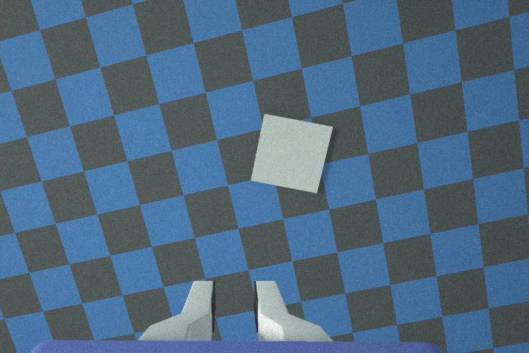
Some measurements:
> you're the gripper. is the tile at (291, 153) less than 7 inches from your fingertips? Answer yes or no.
no
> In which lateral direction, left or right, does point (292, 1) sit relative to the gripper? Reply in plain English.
For alignment with point (292, 1), the direction of travel is right.
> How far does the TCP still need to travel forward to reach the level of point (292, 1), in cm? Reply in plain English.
The approach-axis offset between the TCP and point (292, 1) is 26.3 centimetres.
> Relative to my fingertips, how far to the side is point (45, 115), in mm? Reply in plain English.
Measured left/right from the fingertips, point (45, 115) sits 213 millimetres to the left.
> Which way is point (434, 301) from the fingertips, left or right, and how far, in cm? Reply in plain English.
I need to move sideways to line up with point (434, 301), and the move is 23.8 centimetres to the right.
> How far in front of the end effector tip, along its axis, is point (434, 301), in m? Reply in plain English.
The along-axis distance from the fingertips to point (434, 301) works out to 0.249 metres.
